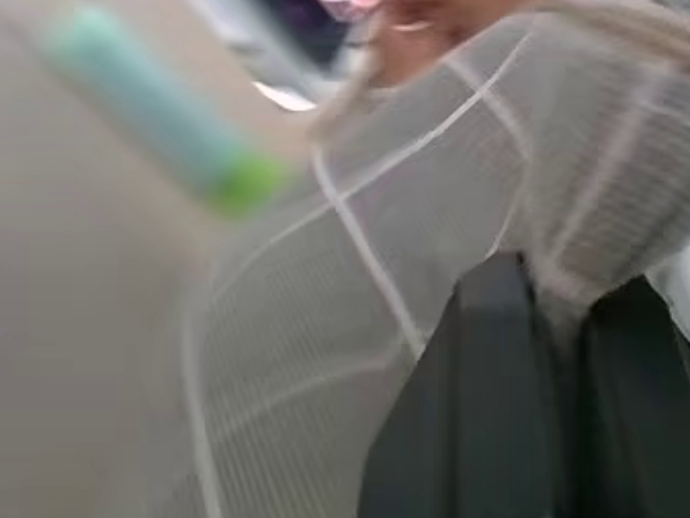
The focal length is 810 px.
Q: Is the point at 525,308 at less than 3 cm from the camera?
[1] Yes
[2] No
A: [2]
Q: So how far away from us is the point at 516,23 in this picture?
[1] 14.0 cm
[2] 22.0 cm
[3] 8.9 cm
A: [1]
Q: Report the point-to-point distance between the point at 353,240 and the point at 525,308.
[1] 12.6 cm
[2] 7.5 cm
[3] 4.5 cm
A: [2]
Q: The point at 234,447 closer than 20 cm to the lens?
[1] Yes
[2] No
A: [1]
